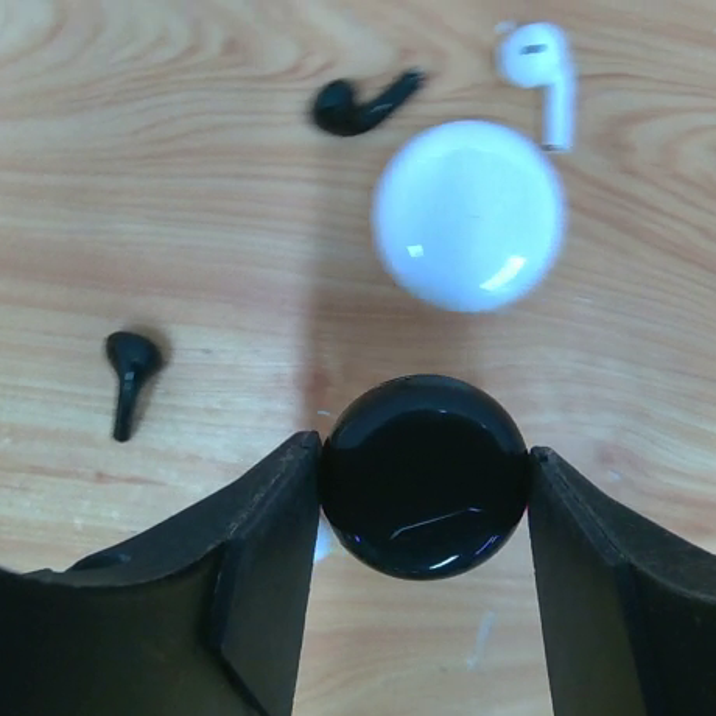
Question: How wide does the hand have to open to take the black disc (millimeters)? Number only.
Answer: 45

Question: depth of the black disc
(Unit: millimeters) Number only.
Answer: 132

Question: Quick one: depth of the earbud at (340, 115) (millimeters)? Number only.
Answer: 157

